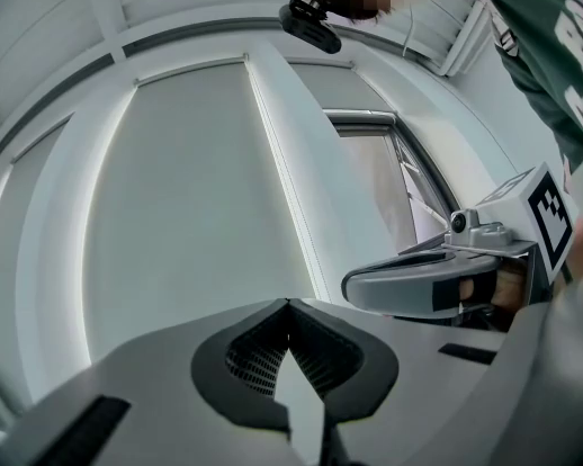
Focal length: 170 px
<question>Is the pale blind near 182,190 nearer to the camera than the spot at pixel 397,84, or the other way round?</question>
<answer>The pale blind near 182,190.</answer>
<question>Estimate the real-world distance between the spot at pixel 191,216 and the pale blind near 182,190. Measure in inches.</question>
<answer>Roughly 4.0 inches.</answer>
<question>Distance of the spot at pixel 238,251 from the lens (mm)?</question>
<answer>Roughly 433 millimetres.</answer>
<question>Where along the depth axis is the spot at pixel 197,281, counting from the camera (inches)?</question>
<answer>Roughly 15.6 inches.</answer>
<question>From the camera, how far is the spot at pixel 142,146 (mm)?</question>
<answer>Roughly 492 millimetres.</answer>
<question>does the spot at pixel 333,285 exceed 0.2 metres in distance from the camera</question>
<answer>Yes.</answer>
